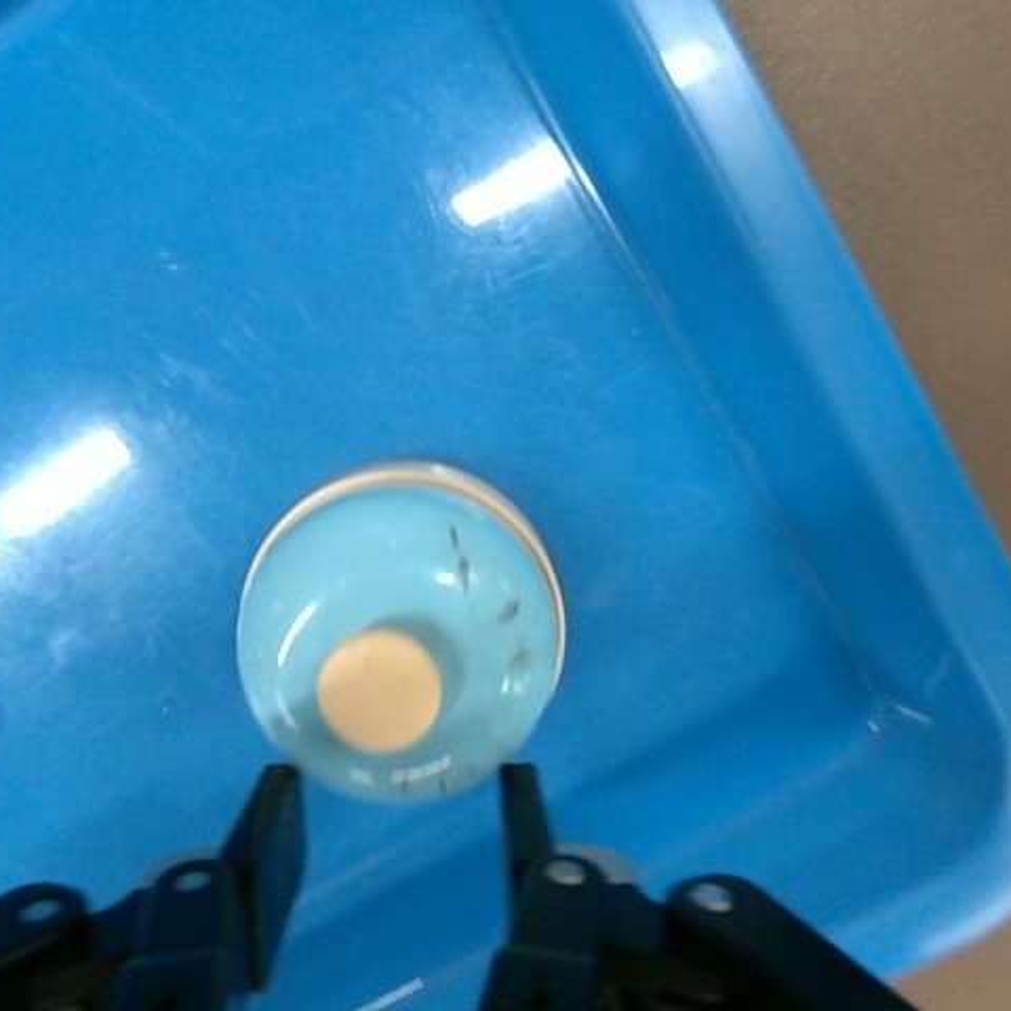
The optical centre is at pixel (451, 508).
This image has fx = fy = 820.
What are the coordinates, in cm, of the tan knob in a camera-centered frame with axes x right, y down, z forward? -> (-0.8, 2.5, 13.5)
